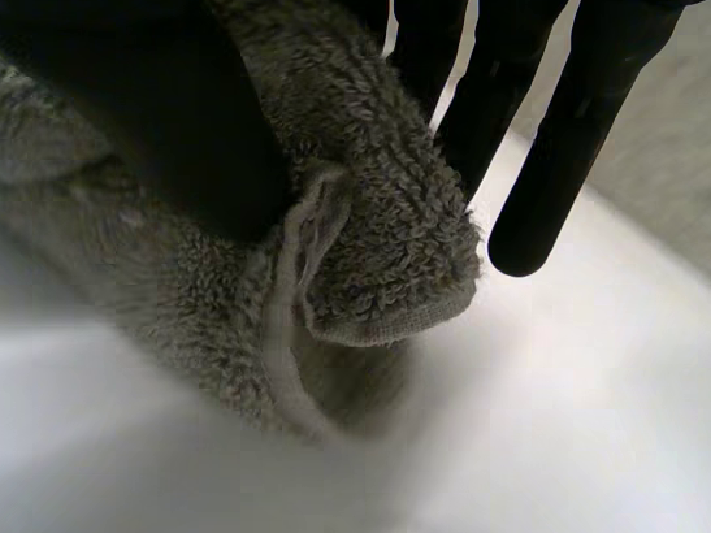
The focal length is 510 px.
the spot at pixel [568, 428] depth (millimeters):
188
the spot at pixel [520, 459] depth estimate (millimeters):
167
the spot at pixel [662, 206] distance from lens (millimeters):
525
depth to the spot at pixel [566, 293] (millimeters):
278
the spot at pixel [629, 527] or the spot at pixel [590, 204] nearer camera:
spot at pixel [629, 527]
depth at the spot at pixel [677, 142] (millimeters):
507
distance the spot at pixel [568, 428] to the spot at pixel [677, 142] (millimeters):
443
